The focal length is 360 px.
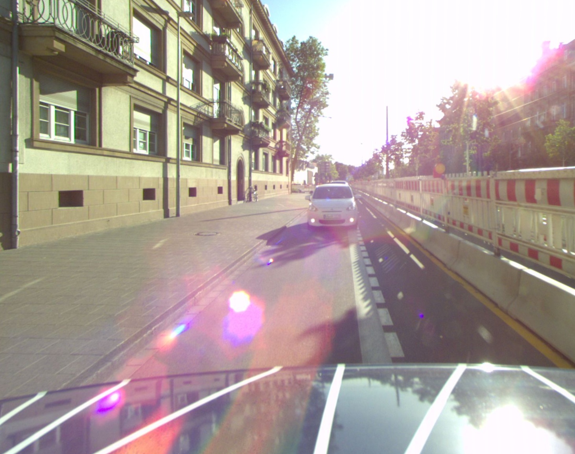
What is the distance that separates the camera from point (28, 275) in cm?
692

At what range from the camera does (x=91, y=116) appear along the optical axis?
1061 cm

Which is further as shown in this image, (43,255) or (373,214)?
(373,214)

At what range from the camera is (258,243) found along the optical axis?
9.80 m

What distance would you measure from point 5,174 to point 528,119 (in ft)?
205

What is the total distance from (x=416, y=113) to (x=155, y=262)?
19.8 metres

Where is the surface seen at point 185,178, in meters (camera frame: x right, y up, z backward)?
(-4.25, 2.18, -16.23)

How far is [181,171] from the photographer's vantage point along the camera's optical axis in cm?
1585

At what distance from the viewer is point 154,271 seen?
276 inches

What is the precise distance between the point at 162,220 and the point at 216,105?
7298 mm

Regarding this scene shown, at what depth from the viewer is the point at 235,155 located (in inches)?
900

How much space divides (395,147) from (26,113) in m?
28.5

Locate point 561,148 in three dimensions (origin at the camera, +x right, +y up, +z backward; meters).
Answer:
(18.26, 5.11, -20.84)

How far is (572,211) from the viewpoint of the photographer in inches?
112

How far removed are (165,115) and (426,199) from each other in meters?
10.7

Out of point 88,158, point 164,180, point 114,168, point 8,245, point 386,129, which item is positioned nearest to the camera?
point 8,245

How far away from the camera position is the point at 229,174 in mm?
21795

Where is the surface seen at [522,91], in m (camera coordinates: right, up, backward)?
(45.31, 25.87, -60.48)

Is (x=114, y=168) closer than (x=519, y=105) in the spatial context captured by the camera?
Yes

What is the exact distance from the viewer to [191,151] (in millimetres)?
17539

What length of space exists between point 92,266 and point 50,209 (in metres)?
3.01

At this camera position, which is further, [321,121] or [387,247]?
[321,121]

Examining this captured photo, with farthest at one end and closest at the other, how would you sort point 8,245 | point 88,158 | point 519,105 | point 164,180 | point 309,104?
point 519,105 > point 309,104 > point 164,180 > point 88,158 > point 8,245
